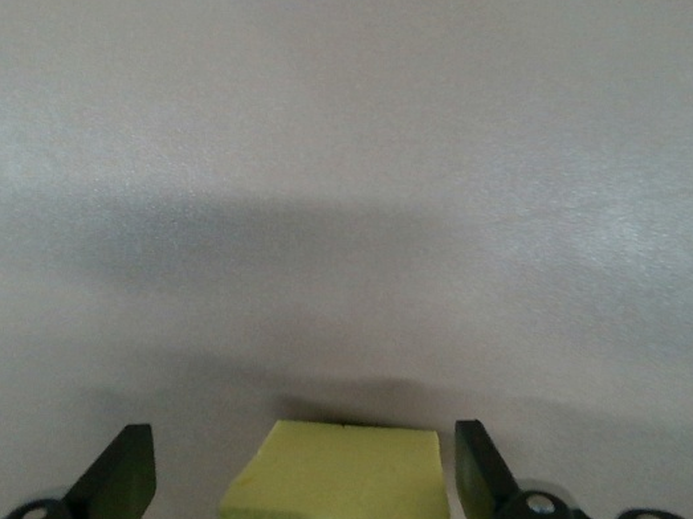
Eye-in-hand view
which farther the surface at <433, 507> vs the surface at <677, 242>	The surface at <677, 242>.
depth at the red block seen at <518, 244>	Not in view.
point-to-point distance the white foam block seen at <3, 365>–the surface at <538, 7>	Can't see any white foam block.
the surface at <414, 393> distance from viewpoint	19 cm.
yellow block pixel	<345, 483>
